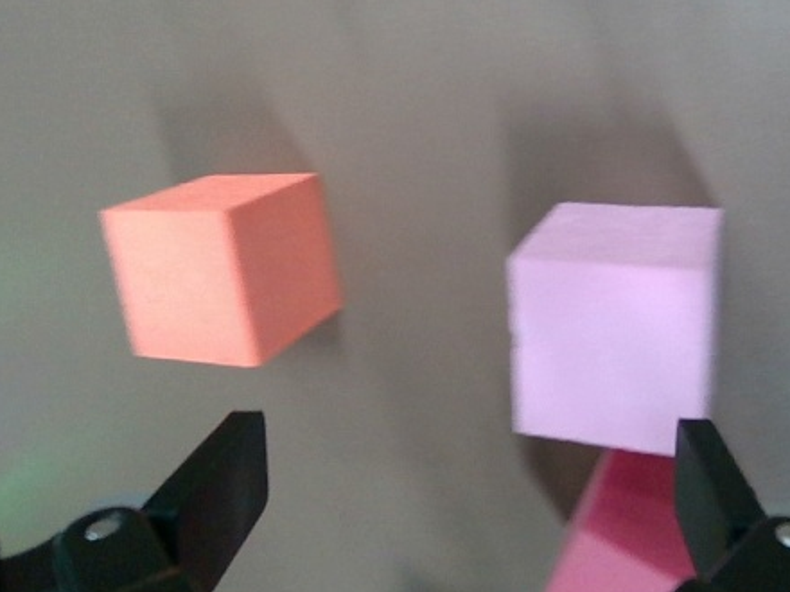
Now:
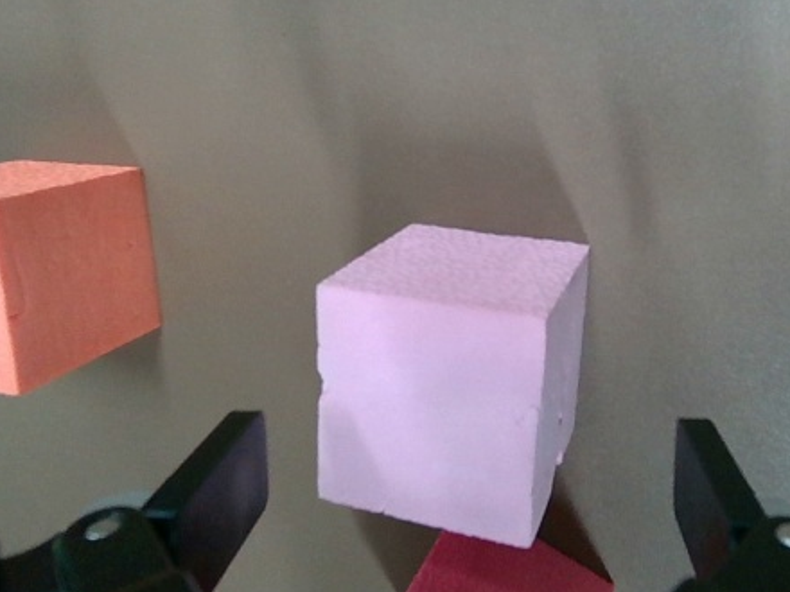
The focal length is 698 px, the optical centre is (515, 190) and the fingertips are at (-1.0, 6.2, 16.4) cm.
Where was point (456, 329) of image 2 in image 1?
[631, 284]
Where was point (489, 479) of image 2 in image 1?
[664, 405]
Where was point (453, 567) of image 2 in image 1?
[623, 487]
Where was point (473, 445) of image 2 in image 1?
[650, 378]
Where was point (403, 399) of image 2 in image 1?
[588, 345]
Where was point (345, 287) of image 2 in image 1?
[532, 258]
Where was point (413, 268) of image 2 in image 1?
[579, 238]
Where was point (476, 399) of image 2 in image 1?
[651, 340]
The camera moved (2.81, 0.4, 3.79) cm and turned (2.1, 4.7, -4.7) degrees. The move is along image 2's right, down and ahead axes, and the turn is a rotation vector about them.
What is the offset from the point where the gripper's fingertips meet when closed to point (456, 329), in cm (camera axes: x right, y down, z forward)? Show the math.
In image 1: (631, 284)
Lens distortion: small
With the camera's turn undone = (631, 284) rotated by (-2.1, -4.7, 4.7) degrees = (564, 316)
Disparity in x = 564 - 456 = 108 px
Pixels from centre = 564 - 515 = 49 px
Depth = (focal length * move right - pixels from centre * move ahead) / disparity = (698 * 2.81 - 49 * 3.79) / 108 = (1961.38 - 185.71) / 108 = 1775.67 / 108 = 16.4 cm
Right of the camera = (x - centre x) * depth / focal length = (456 - 515) * 16.4 / 698 = -1.4 cm
Down from the camera = (y - centre y) * depth / focal length = (329 - 190) * 16.4 / 698 = 3.3 cm
From the fingertips = (right, down, depth) - fingertips = (-1.4, 3.3, 16.4) - (-1.0, 6.2, 16.4) = (-0.4, -2.9, 0.0) cm
If I closed now, would that point be between the fingertips? no
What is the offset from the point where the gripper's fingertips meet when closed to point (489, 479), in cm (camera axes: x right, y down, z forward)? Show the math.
In image 1: (664, 405)
Lens distortion: small
With the camera's turn undone = (664, 405) rotated by (-2.1, -4.7, 4.7) degrees = (588, 440)
Disparity in x = 588 - 489 = 99 px
Pixels from centre = 588 - 515 = 73 px
Depth = (focal length * move right - pixels from centre * move ahead) / disparity = (698 * 2.81 - 73 * 3.79) / 99 = (1961.38 - 276.67) / 99 = 1684.71 / 99 = 17.0 cm
Right of the camera = (x - centre x) * depth / focal length = (489 - 515) * 17.0 / 698 = -0.6 cm
Down from the camera = (y - centre y) * depth / focal length = (479 - 190) * 17.0 / 698 = 7.0 cm
From the fingertips = (right, down, depth) - fingertips = (-0.6, 7.0, 17.0) - (-1.0, 6.2, 16.4) = (0.4, 0.8, 0.6) cm
If I closed now, would that point be between the fingertips? yes
